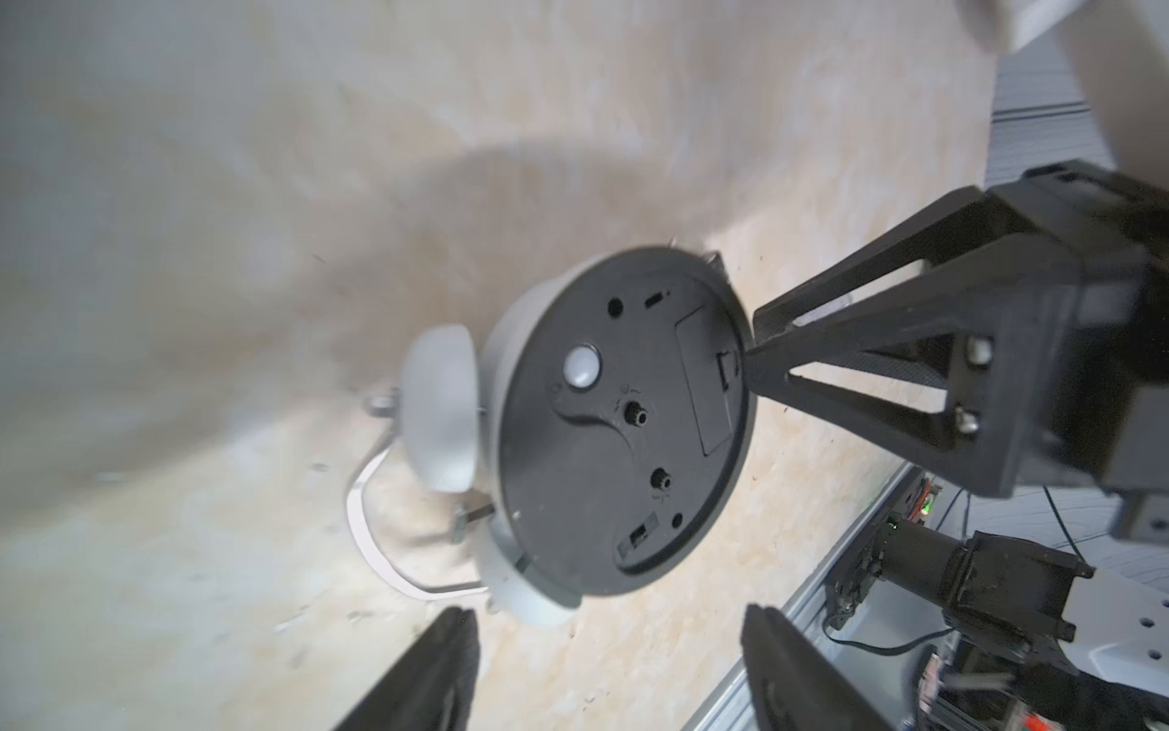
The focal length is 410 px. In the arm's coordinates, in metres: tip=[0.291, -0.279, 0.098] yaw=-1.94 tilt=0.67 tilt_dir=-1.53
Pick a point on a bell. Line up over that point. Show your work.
Bell: at (440, 410)
Spot straight below the gripper: (534, 549)
Error right in the image ≈ -0.022 m
Error up in the image ≈ 0.043 m
Image right, in the arm's axes = (cos(yaw), sin(yaw)) = (cos(-1.94), sin(-1.94)) = (-0.361, -0.933)
Image up, in the arm's axes = (-sin(yaw), cos(yaw)) = (0.933, -0.361)
Move = error right × image right + error up × image up = -0.022 × (-0.361, -0.933) + 0.043 × (0.933, -0.361) = (0.048, 0.005) m
Goal = tip + move = (0.291, -0.279) + (0.048, 0.005) = (0.339, -0.274) m
Length of the move = √(0.048² + 0.005²) = 0.048 m
Lined up before the move (within 0.02 m)? 0.048 ≥ 0.02, so no
